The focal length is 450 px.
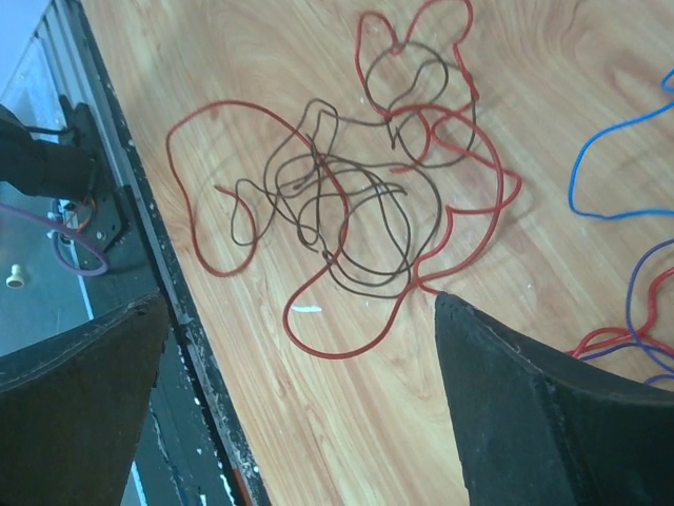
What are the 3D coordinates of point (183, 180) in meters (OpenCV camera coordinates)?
(-0.152, -0.071, 0.440)

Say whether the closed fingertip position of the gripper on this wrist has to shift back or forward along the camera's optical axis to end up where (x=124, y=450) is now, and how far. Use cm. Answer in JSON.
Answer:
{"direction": "back", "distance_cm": 3.5}

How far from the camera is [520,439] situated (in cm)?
8.4

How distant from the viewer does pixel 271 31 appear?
38.6 centimetres

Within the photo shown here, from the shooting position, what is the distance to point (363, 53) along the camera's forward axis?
0.332m

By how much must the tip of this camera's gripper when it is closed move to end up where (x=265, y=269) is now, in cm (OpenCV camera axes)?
(-4.6, -0.4, 22.5)

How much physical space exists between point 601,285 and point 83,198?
0.517 metres

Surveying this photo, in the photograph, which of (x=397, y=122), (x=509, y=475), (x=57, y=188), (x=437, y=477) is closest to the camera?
(x=509, y=475)

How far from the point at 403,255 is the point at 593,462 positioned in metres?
0.245

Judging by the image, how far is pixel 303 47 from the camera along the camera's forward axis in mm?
364

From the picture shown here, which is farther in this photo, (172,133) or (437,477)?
(172,133)

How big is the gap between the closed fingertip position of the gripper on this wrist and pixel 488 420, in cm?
7.0

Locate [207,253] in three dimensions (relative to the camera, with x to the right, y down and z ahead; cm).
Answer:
(-12.0, 0.0, 41.4)

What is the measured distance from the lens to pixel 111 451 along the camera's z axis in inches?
4.17

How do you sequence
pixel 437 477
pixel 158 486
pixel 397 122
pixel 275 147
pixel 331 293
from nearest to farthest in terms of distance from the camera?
pixel 437 477 < pixel 397 122 < pixel 331 293 < pixel 275 147 < pixel 158 486

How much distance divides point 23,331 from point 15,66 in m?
0.415

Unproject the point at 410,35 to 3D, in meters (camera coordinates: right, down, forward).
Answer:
(0.050, -0.150, 0.313)

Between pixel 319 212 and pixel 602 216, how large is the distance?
0.607 feet

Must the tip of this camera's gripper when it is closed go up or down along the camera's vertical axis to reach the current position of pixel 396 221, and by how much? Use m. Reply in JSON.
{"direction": "up", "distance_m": 0.038}

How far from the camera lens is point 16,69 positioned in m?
0.679

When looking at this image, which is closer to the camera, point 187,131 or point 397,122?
point 397,122

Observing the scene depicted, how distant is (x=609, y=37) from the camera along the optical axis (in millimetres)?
248

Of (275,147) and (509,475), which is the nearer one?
(509,475)

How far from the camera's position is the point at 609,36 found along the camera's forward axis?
248 millimetres

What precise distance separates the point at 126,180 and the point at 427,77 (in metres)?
0.356

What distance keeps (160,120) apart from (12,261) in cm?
38.0

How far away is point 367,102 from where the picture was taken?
12.96 inches
